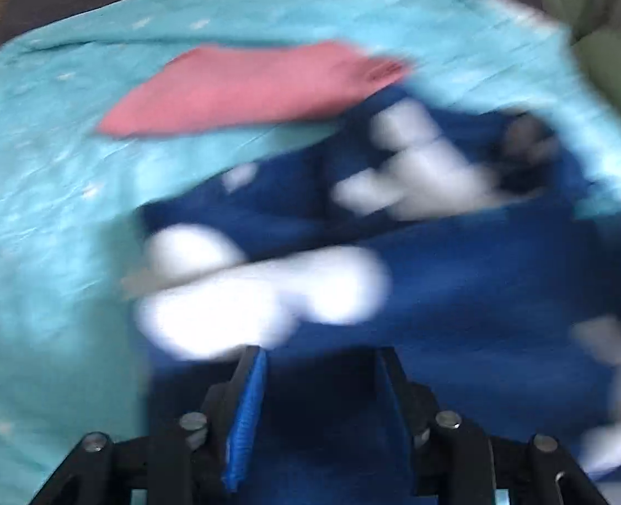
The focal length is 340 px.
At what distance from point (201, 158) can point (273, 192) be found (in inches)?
3.24

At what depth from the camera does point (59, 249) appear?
0.633 feet

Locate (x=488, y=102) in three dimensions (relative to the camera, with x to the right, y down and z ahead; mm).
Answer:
(212, -185, 339)

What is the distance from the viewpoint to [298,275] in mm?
138

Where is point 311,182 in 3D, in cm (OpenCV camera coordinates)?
(0.0, -4.0, 19.0)

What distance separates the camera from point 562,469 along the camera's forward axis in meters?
0.048

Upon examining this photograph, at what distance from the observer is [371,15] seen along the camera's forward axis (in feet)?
1.549

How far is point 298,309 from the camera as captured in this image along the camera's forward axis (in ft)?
0.429

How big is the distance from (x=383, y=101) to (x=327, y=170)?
2.09 inches

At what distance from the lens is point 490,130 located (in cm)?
21.1

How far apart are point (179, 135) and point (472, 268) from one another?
0.230 m

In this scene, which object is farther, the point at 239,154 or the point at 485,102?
the point at 485,102

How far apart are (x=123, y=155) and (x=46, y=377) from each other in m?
0.176

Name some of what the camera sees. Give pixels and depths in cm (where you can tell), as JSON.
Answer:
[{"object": "pink garment", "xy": [245, 90], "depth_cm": 24.2}, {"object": "dark blue fleece garment", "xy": [471, 277]}, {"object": "turquoise star-print bedspread", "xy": [19, 266]}]

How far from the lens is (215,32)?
429 millimetres

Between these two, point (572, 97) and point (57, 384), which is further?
point (572, 97)

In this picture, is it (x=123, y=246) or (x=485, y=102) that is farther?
(x=485, y=102)

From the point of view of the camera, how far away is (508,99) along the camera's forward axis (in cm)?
35.8
